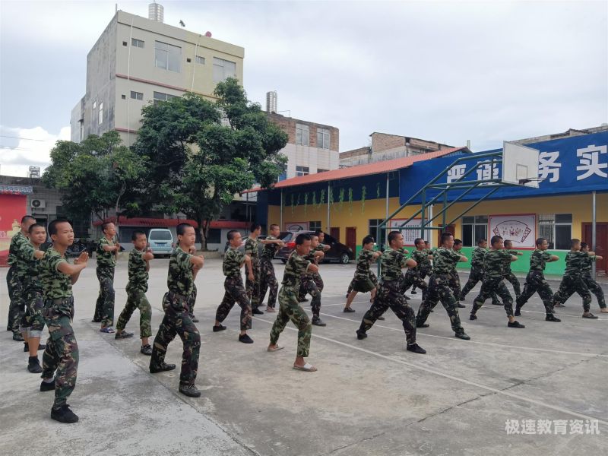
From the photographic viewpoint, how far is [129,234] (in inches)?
1104

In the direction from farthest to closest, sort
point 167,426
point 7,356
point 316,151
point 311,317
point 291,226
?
point 316,151
point 291,226
point 311,317
point 7,356
point 167,426

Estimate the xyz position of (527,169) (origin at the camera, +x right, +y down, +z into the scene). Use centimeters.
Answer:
(575, -149, 1122)

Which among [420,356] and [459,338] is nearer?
[420,356]

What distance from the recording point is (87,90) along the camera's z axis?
109 feet

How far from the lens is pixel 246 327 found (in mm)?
6180

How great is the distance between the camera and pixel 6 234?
16.0 metres

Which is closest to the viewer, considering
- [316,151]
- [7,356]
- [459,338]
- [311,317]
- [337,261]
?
[7,356]

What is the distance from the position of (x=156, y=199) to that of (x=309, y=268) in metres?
21.9

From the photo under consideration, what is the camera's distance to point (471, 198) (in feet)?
57.0

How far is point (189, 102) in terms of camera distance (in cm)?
2422

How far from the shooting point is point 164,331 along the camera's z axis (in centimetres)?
438

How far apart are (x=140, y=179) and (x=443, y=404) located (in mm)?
23190

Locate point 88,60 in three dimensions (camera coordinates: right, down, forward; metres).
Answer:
(-16.24, -12.63, 32.91)

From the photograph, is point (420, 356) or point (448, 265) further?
point (448, 265)

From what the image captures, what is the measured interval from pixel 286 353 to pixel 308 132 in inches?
1277

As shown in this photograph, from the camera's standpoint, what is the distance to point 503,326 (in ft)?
24.7

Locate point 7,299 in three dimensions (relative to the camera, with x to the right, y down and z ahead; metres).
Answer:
(-6.51, 1.57, 9.57)

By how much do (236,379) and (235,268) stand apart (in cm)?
211

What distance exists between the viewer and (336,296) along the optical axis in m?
11.1

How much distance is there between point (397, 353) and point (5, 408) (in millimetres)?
4229

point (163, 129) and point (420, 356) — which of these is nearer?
point (420, 356)

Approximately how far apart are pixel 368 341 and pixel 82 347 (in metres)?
3.87
